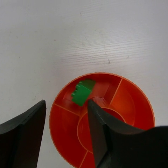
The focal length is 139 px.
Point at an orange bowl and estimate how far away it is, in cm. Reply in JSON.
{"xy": [133, 105], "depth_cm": 24.5}
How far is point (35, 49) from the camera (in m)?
0.298
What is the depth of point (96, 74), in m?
0.204
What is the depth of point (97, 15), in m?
0.281
